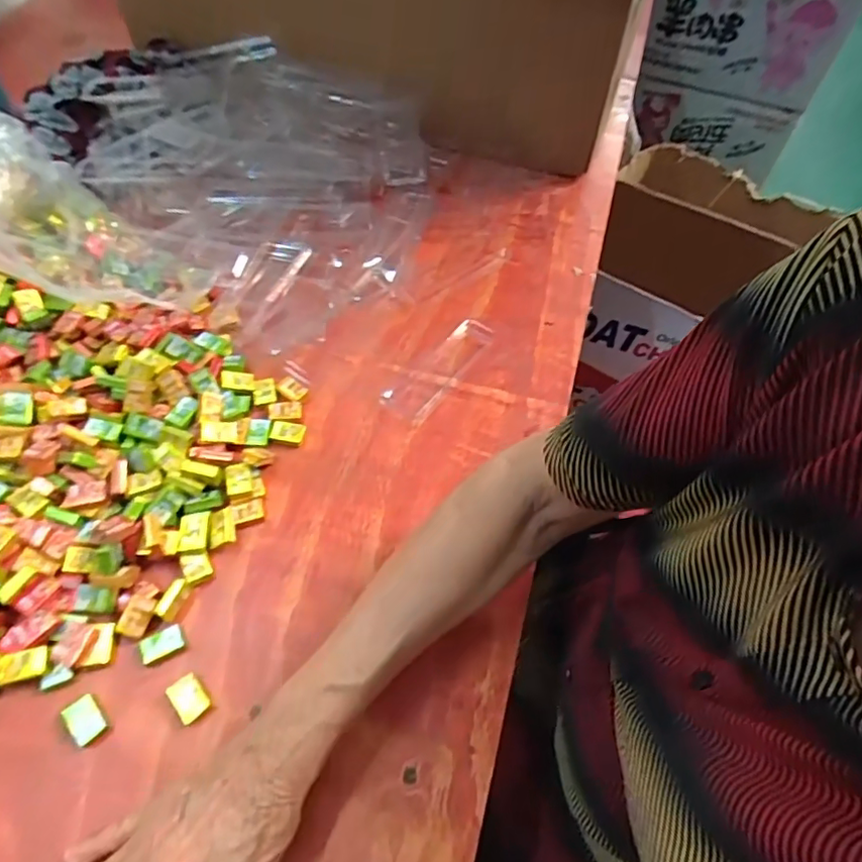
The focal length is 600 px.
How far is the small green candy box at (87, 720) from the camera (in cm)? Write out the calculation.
Edge pixels: (73, 701), (96, 740)
Physical size ~ 2.6 cm
Size in pixels = sqrt((96 - 73)**2 + (740 - 701)**2) = 45 px
Distance = focal length * physical size / size in pixels = 600 * 2.6 / 45 = 34.7 cm
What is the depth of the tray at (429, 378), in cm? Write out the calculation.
Edge pixels: (477, 320), (396, 411)
Physical size ~ 10.9 cm
Size in pixels = sqrt((477 - 396)**2 + (411 - 320)**2) = 122 px
Distance = focal length * physical size / size in pixels = 600 * 10.9 / 122 = 53.6 cm
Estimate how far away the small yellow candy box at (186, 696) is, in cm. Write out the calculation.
Edge pixels: (176, 681), (200, 717)
Physical size ~ 2.7 cm
Size in pixels = sqrt((200 - 176)**2 + (717 - 681)**2) = 43 px
Distance = focal length * physical size / size in pixels = 600 * 2.7 / 43 = 37.7 cm
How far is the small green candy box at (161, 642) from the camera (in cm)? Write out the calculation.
Edge pixels: (139, 654), (183, 634)
Physical size ~ 3.1 cm
Size in pixels = sqrt((183 - 139)**2 + (654 - 634)**2) = 48 px
Distance = focal length * physical size / size in pixels = 600 * 3.1 / 48 = 38.8 cm
